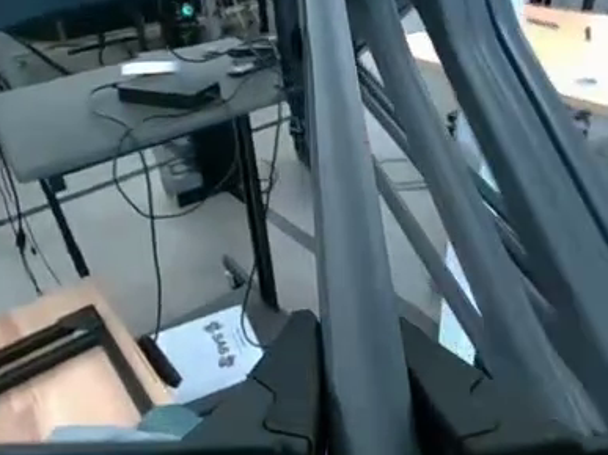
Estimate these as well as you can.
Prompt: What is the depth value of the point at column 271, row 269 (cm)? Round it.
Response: It's about 160 cm away.

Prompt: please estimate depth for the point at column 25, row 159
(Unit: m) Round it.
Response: Approximately 0.81 m.

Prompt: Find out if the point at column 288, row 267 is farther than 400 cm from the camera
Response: no

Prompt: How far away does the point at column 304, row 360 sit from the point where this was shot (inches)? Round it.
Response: The camera is 3 in from the point at column 304, row 360.

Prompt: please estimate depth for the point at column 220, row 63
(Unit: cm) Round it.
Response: It's 105 cm away.

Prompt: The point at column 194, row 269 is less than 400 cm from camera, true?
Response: yes

